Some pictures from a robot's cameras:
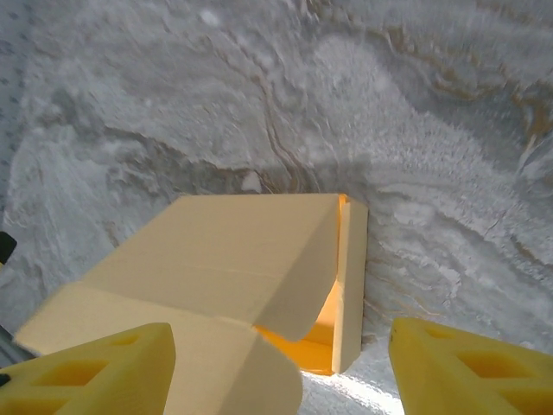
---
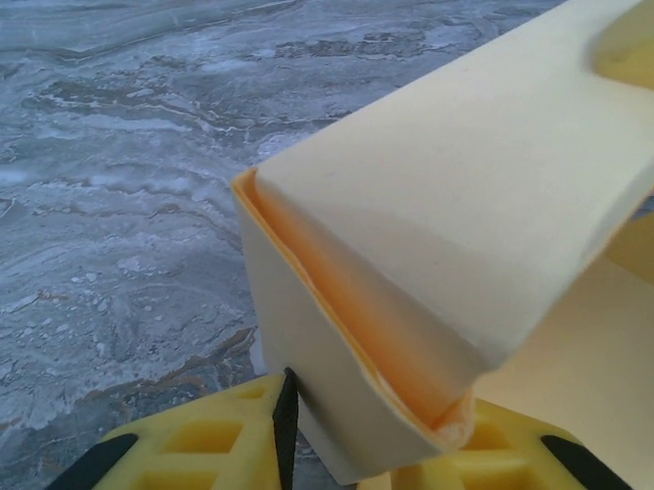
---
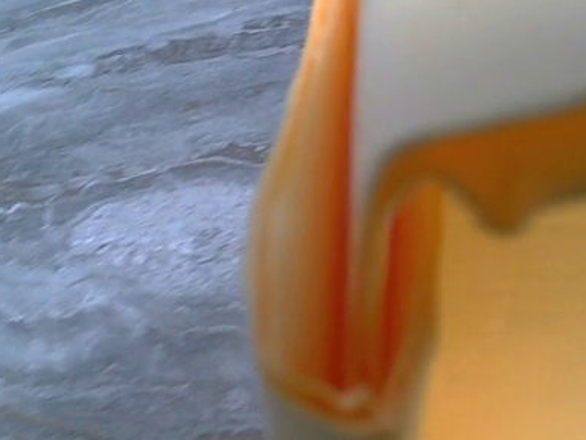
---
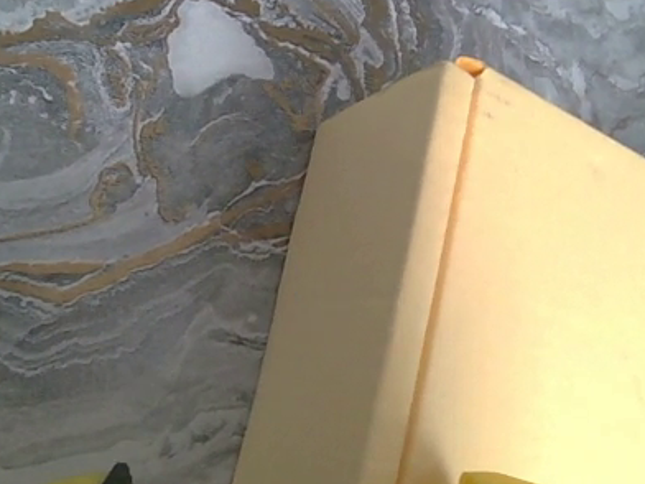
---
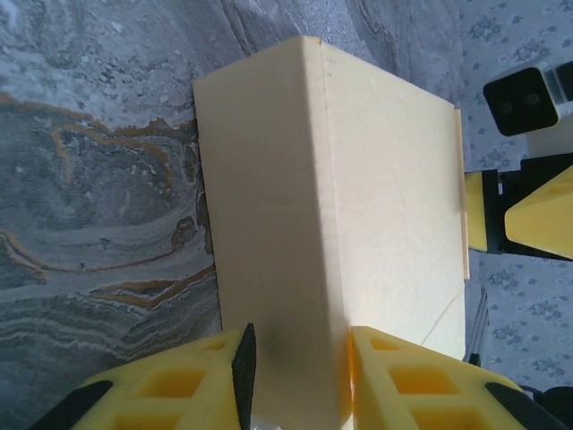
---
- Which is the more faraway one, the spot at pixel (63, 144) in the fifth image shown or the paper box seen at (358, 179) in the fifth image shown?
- The paper box seen at (358, 179) in the fifth image shown is farther.
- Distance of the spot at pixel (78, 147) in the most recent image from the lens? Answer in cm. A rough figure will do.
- I'd say 8cm.
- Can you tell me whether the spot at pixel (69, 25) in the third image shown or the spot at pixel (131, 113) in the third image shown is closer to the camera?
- The spot at pixel (131, 113) in the third image shown, I think.
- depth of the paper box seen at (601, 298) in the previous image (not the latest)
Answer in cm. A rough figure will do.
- I'd say 11cm.
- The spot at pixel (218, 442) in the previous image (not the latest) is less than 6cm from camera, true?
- no
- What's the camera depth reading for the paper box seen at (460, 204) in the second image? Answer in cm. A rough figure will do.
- About 6cm.
